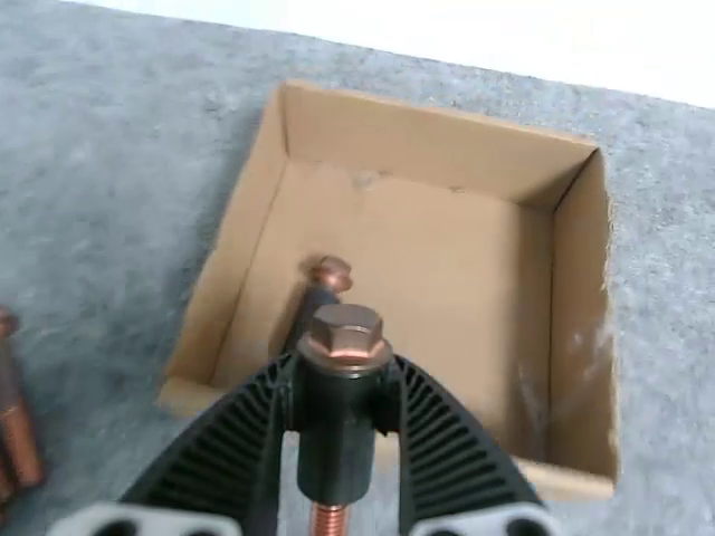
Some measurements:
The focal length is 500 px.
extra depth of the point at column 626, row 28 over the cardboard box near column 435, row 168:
4.4 cm.
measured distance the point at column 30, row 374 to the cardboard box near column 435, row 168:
21.2 cm.
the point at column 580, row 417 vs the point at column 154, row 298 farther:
The point at column 154, row 298.
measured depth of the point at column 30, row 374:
21.2 cm.
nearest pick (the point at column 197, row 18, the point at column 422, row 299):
The point at column 422, row 299.
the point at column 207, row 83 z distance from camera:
31.1 cm.
